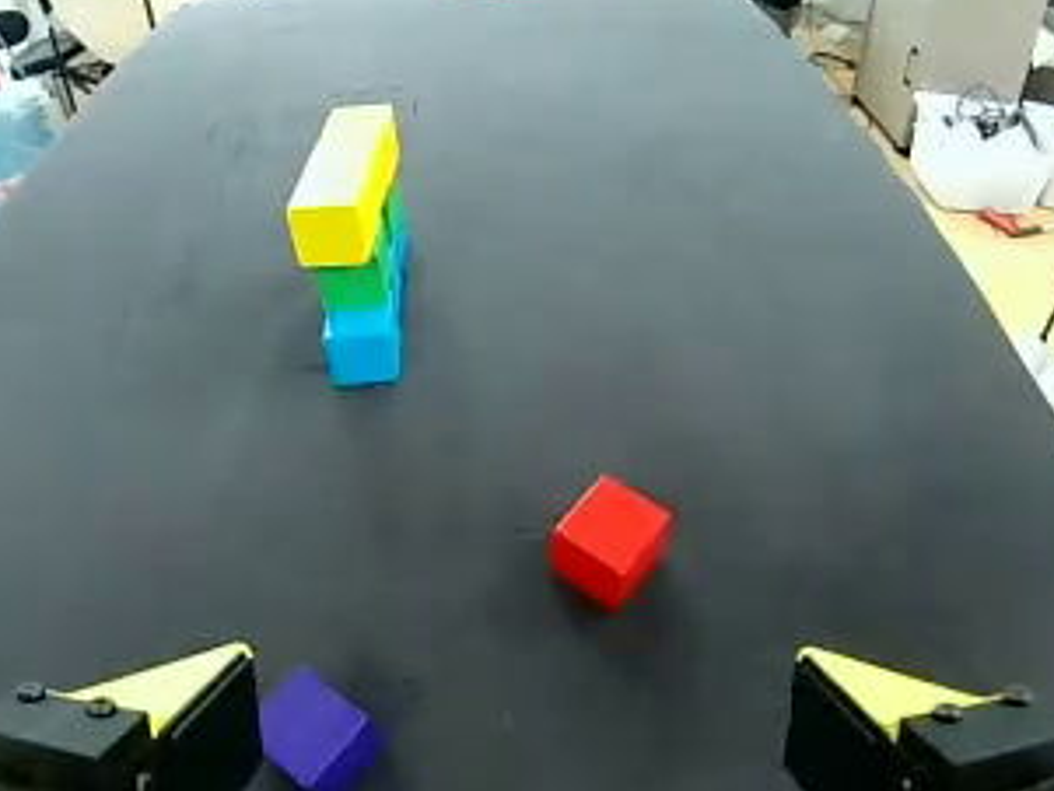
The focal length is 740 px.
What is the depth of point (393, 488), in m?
0.299
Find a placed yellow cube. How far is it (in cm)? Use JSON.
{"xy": [341, 183], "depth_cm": 29.4}
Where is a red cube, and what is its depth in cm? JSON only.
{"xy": [614, 533], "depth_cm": 25.0}
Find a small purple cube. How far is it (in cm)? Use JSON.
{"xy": [320, 740], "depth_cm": 20.2}
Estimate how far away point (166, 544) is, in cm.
28.0
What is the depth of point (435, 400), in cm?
33.0
